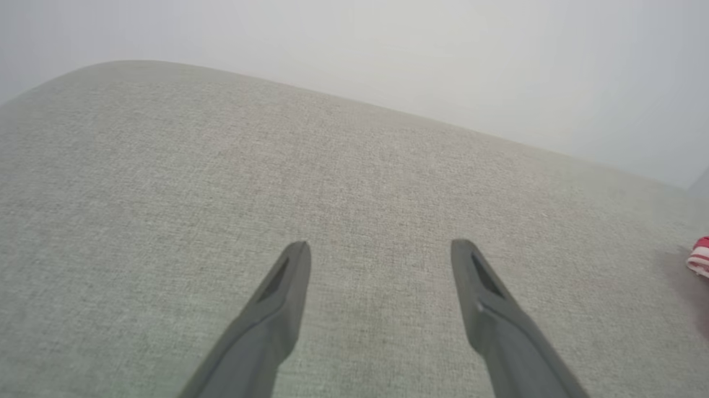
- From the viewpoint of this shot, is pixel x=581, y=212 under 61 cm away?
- yep
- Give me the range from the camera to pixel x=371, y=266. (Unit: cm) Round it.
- 21 cm
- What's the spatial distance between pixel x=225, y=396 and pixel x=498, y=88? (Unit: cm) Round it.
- 61 cm
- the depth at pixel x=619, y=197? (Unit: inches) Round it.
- 13 in
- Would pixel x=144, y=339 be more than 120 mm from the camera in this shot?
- yep
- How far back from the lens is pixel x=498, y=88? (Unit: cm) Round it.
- 57 cm
